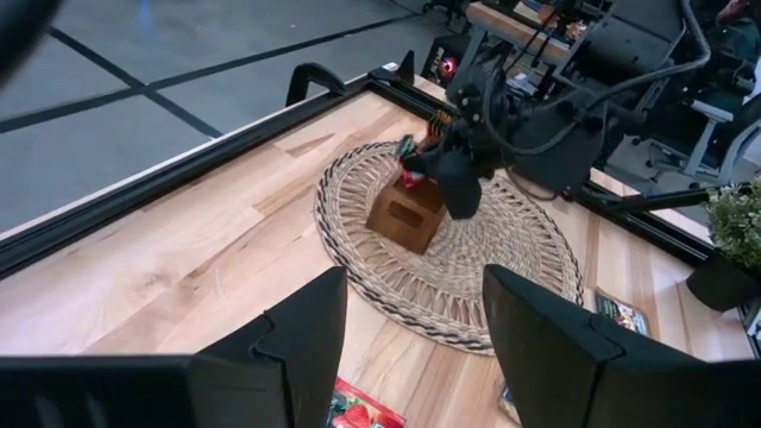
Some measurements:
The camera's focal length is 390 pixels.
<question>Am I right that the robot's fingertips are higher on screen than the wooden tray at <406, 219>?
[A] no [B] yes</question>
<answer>A</answer>
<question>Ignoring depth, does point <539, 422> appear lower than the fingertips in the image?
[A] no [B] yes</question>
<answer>B</answer>
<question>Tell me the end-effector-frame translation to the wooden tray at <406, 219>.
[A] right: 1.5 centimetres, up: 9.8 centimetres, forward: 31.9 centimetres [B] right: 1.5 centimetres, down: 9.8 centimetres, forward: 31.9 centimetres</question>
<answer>B</answer>
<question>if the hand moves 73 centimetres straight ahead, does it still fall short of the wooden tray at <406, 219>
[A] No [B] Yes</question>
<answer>A</answer>
